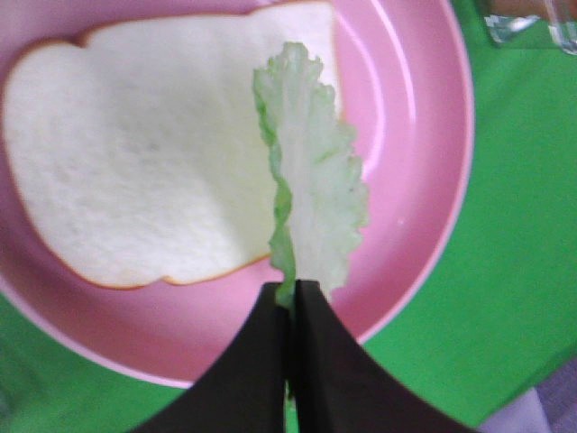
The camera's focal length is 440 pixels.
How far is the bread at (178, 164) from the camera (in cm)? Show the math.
Physical span ~ 10.0 cm
Edge pixels: (162, 19), (191, 282)
Span in the image = sqrt((191 - 162)**2 + (282 - 19)**2) = 265 px
Distance = focal length * physical span / span in the image = 440 * 10.0 / 265 = 16.6 cm
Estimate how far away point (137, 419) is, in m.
0.21
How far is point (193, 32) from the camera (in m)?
0.16
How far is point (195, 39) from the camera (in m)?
0.16
